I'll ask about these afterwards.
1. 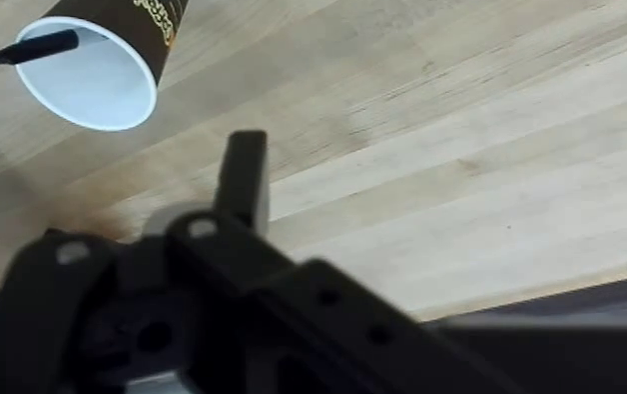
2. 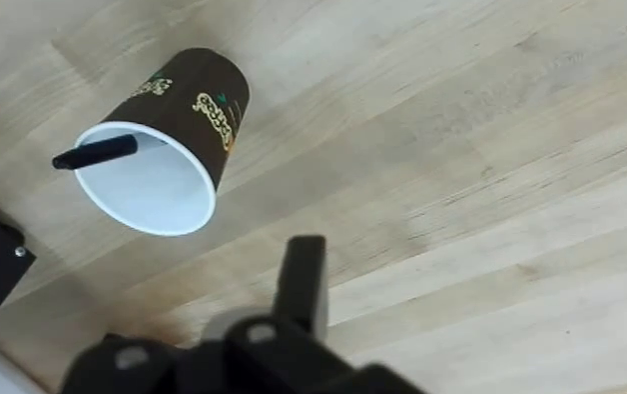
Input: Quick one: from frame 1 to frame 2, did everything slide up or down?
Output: down
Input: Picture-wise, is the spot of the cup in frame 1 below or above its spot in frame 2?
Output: above
